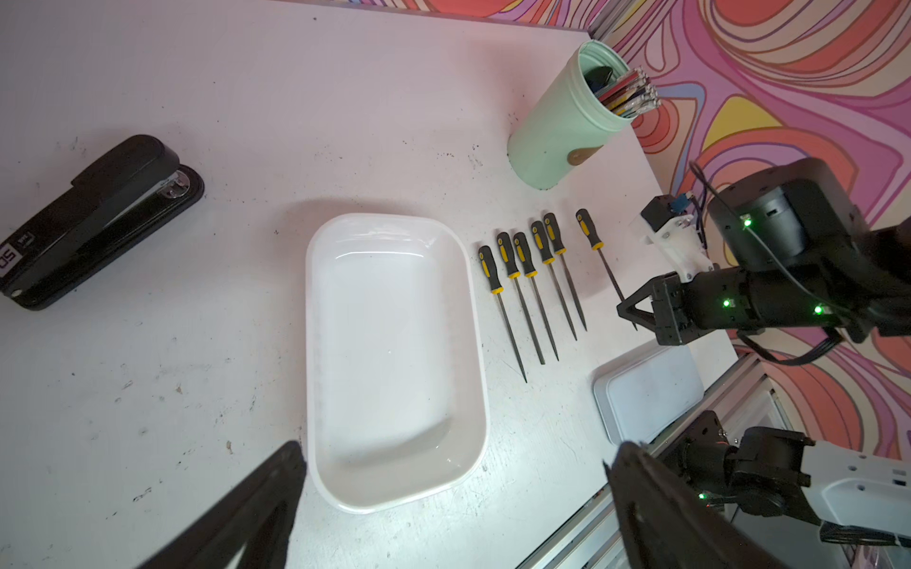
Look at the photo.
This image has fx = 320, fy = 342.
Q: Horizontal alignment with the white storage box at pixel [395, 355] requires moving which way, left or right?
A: Left
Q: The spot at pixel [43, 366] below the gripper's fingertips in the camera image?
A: No
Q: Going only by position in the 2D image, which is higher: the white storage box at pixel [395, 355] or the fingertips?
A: The white storage box at pixel [395, 355]
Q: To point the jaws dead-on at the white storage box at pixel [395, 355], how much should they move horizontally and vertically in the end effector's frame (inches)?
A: Left: 2.7 inches and down: 5.6 inches
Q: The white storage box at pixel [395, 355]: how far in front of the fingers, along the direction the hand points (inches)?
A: About 8.6 inches
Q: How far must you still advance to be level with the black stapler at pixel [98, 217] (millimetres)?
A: About 183 millimetres
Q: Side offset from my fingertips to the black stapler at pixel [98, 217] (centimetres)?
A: Left: 28.3 centimetres
